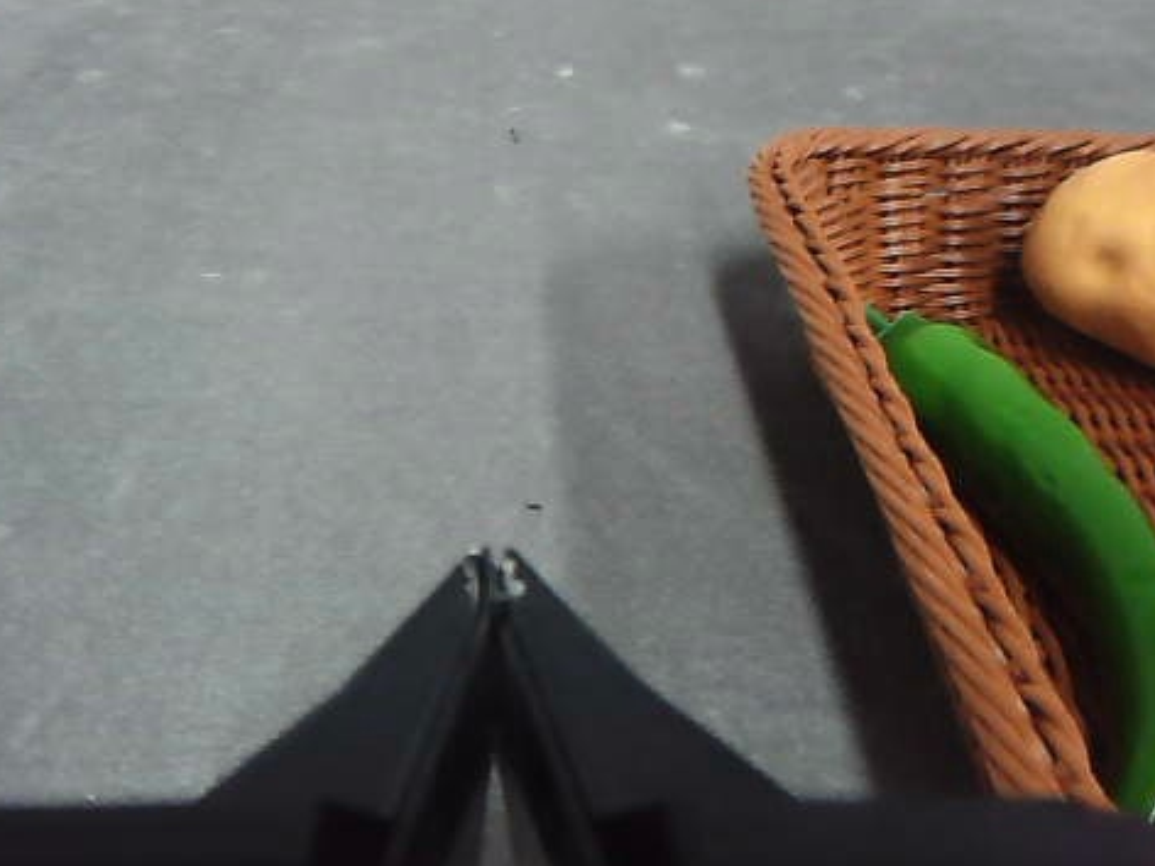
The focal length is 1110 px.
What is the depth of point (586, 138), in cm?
50.4
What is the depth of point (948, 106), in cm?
54.4
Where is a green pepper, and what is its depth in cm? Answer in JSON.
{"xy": [1051, 522], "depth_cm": 25.7}
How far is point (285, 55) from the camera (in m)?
0.579
